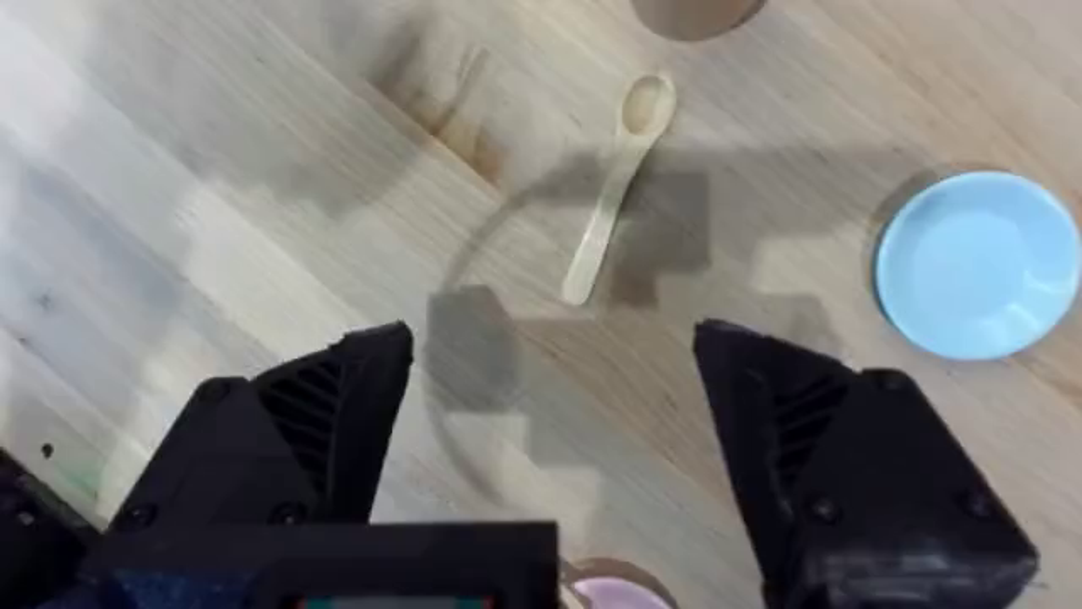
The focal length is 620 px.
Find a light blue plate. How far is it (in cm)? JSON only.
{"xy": [979, 263], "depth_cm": 26.3}
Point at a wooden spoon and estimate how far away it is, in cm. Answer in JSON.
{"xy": [612, 183], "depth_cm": 28.0}
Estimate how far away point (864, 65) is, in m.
0.262
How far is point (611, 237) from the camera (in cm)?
28.4
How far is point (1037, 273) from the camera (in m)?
0.258
